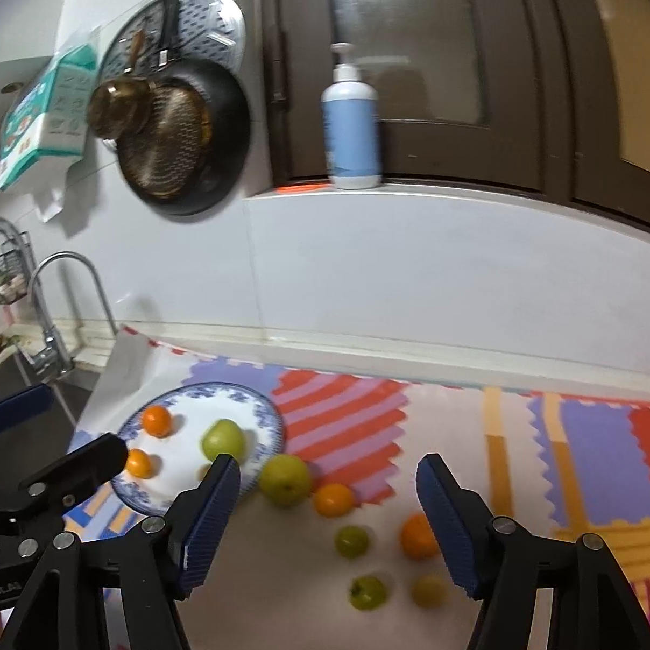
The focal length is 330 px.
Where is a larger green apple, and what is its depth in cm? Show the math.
Pixel: (285, 479)
Endpoints: (268, 460), (303, 501)
Size in pixels = √((303 − 268)² + (501 − 460)²) = 54 px
Physical size ≈ 4.8 cm
Distance from the camera = focal length × physical size ÷ size in pixels = 330 × 4.8 ÷ 54 = 29.3 cm
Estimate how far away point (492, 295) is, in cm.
34.7
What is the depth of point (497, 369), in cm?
38.2
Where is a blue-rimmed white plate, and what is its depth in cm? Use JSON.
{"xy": [269, 419], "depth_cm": 38.2}
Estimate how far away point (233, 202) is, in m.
0.368
